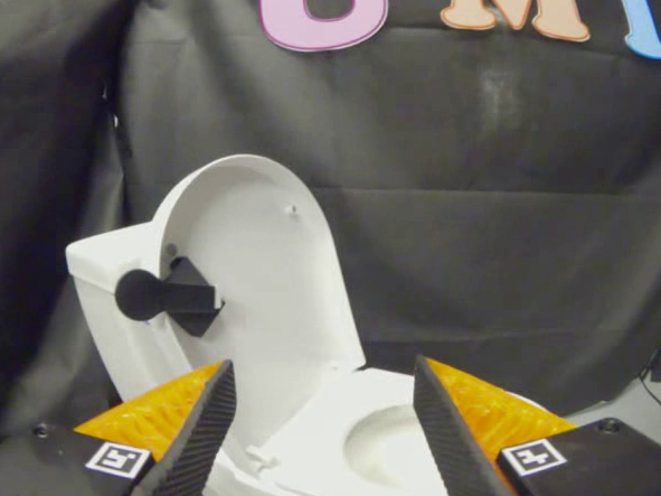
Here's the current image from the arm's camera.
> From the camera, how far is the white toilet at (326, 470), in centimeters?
Around 36.9cm.
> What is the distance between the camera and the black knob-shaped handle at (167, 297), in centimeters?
Depth: 27.5cm.
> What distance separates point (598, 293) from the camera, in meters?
That's 0.691m.
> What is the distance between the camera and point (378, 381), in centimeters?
Close to 54.6cm.
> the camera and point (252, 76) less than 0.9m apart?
Yes
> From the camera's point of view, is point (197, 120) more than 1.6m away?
No
